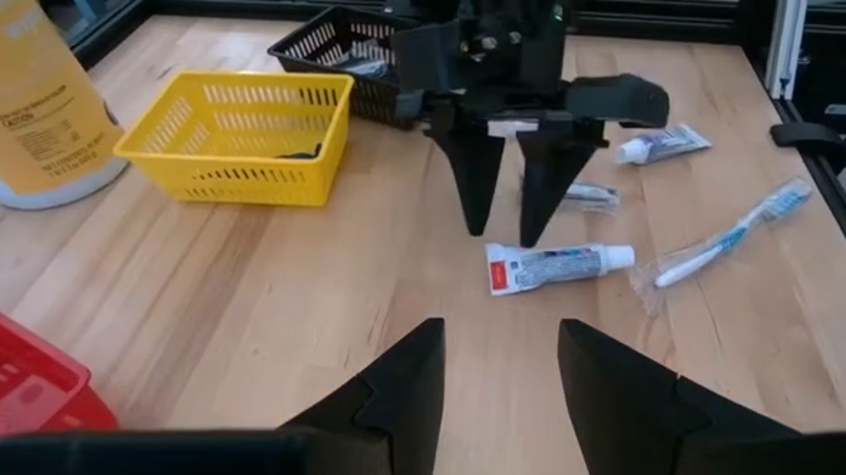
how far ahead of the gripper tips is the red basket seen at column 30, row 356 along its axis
4.6 inches
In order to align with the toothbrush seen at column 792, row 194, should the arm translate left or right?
Right
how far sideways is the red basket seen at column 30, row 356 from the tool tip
Left 9.5 inches
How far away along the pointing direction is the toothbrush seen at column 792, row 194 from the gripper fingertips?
10.2 inches
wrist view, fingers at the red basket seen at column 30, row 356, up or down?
Down
